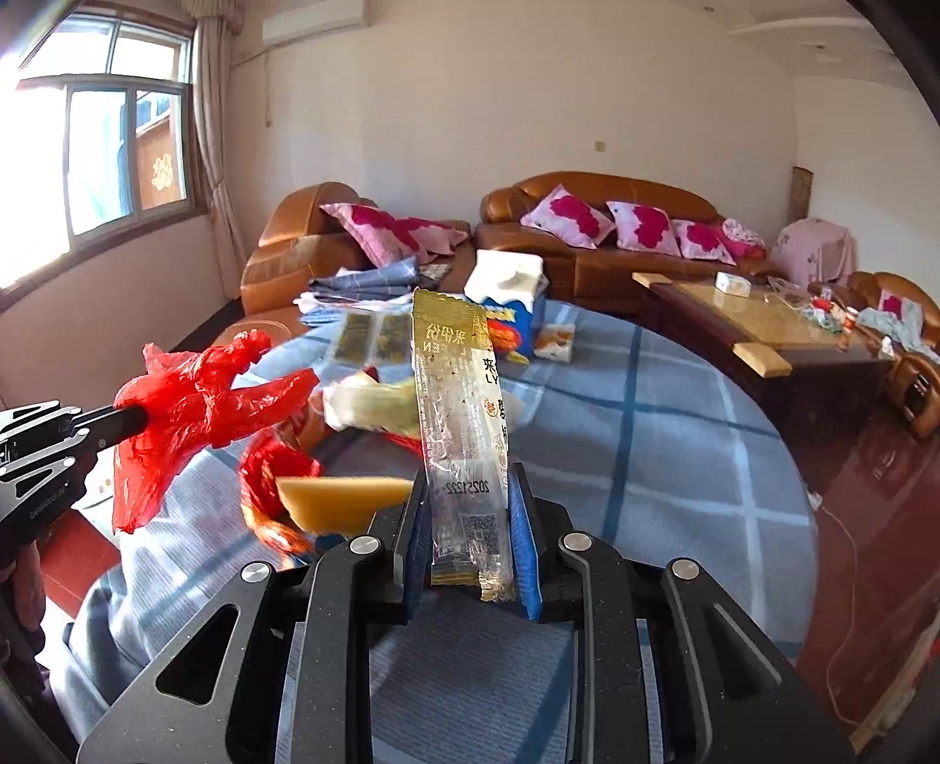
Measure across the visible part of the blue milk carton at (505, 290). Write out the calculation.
Actual size ≈ 11.0 cm
Opposite edges: (498, 353), (510, 251)
Size in the image = √((510 - 498)² + (353 - 251)²) = 103 px
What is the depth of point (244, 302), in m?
1.213
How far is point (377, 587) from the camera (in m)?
0.067
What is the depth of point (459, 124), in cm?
213.1
